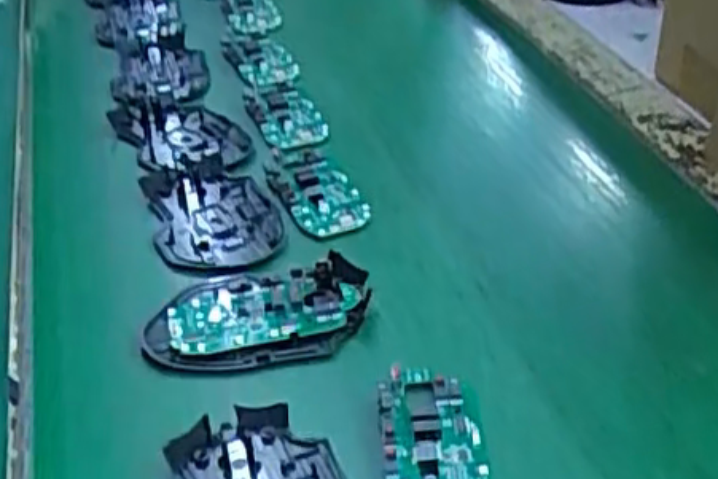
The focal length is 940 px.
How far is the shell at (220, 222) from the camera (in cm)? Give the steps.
Edges: (155, 231), (285, 230)
Actual size ~ 7.7 cm
Size in the image = sqrt((285 - 155)**2 + (231 - 230)**2) = 130 px
Depth = focal length * actual size / size in the image = 940 * 7.7 / 130 = 55.7 cm
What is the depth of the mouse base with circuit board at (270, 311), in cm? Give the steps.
Edges: (141, 347), (371, 294)
Actual size ~ 12.4 cm
Size in the image = sqrt((371 - 141)**2 + (347 - 294)**2) = 236 px
Depth = focal length * actual size / size in the image = 940 * 12.4 / 236 = 49.4 cm
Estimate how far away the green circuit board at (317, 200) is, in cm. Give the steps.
Edges: (290, 153), (348, 233)
Actual size ~ 6.1 cm
Size in the image = sqrt((348 - 290)**2 + (233 - 153)**2) = 99 px
Depth = focal length * actual size / size in the image = 940 * 6.1 / 99 = 57.9 cm
